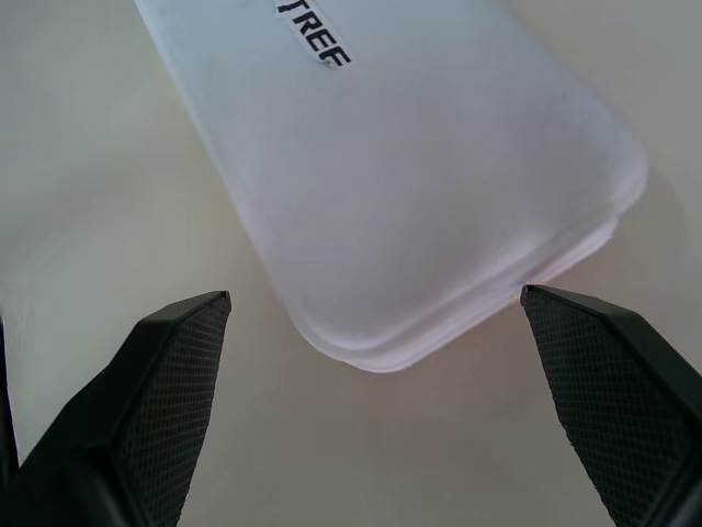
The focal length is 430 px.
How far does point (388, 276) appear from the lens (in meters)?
0.095

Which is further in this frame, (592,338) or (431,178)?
(431,178)

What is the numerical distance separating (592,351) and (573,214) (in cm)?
3.5

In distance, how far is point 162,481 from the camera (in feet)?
0.212

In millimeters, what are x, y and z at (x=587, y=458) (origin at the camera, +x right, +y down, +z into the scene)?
(43, 35, 76)

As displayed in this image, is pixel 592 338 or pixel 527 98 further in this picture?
pixel 527 98

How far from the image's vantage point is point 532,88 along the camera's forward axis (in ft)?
0.355

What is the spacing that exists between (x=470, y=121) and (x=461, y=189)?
0.020 metres

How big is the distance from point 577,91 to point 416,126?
0.134 feet

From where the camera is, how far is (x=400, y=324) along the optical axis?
0.093 meters

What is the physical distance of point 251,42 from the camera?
0.129 m

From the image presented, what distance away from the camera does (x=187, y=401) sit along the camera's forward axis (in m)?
0.075

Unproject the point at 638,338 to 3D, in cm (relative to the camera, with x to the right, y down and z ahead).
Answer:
(4.6, 1.2, 6.7)

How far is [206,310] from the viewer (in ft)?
0.281

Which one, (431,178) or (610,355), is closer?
(610,355)

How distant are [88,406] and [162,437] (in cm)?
1.2

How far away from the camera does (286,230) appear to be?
0.103 metres

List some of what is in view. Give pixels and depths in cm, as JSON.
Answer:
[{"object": "box", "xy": [417, 164], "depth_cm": 10.4}]
